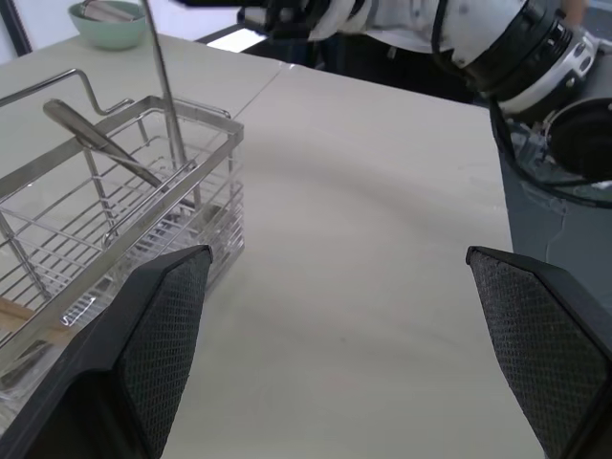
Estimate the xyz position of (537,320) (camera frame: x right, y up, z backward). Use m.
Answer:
(0.045, -0.017, -0.072)

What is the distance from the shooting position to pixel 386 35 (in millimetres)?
267

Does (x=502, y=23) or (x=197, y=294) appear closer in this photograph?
(x=197, y=294)

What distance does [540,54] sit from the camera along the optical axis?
0.23 m

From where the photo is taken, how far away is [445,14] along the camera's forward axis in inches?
9.19

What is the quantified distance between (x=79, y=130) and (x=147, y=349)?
8.56 inches

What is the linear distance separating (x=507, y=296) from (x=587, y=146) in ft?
0.72

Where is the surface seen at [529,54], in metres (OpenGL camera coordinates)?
(0.141, 0.112, -0.234)

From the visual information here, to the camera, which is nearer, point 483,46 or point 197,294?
point 197,294

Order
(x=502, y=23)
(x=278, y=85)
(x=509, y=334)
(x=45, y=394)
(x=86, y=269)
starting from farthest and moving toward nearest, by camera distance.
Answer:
(x=278, y=85), (x=502, y=23), (x=86, y=269), (x=509, y=334), (x=45, y=394)

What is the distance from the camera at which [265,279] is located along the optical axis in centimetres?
34.2

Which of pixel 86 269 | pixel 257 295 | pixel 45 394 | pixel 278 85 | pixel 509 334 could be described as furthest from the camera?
pixel 278 85

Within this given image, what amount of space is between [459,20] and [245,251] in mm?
251

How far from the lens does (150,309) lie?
6.6 centimetres

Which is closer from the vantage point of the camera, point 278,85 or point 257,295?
point 257,295

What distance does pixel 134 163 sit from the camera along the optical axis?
10.00 inches

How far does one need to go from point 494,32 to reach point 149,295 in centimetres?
25.7

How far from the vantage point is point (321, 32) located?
22.5 cm

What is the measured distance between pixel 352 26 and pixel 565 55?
0.13m

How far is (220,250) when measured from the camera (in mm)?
329

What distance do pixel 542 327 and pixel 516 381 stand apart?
1.6cm

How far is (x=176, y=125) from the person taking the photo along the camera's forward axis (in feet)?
0.94

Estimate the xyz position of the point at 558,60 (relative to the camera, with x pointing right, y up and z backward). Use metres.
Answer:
(0.158, 0.107, -0.232)
